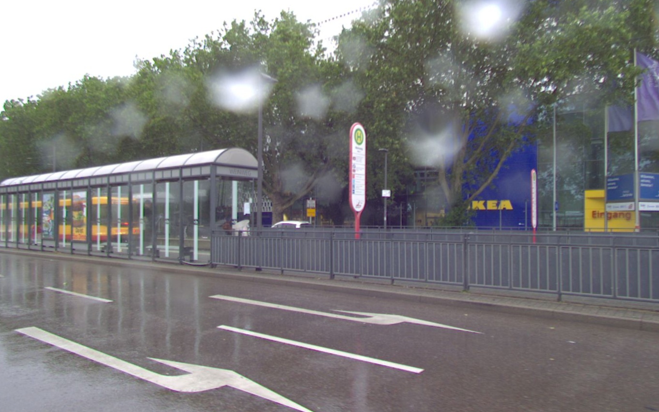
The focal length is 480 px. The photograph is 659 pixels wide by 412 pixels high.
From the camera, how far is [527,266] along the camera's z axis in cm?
750

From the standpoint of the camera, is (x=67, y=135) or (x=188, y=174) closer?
(x=188, y=174)

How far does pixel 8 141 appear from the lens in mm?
58913

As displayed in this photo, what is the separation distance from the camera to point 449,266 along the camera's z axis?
826 centimetres

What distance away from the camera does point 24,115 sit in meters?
56.5

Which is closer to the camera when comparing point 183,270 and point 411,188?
point 183,270

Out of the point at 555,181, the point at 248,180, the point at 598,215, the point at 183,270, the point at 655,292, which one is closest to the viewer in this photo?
the point at 655,292

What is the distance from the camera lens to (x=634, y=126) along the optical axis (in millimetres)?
32661

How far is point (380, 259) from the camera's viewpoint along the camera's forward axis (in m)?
9.18

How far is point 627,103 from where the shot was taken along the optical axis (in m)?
29.9

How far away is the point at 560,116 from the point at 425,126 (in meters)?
10.8

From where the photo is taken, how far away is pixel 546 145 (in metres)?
36.1

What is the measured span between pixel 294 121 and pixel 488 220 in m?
29.8

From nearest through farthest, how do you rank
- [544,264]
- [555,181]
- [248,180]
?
[544,264], [248,180], [555,181]

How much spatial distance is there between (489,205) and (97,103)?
45.8 m

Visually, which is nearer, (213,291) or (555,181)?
(213,291)

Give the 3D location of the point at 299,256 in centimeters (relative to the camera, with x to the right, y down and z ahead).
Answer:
(-67, 106, 1044)

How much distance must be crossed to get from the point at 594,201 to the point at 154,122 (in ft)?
144

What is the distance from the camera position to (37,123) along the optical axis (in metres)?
59.9

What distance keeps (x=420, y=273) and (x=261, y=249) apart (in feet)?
13.3

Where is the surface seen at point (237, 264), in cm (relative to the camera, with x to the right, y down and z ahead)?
(-224, 138, 1166)

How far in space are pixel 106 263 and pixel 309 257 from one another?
7728 mm

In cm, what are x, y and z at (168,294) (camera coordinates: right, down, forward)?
(-455, 245, 1347)
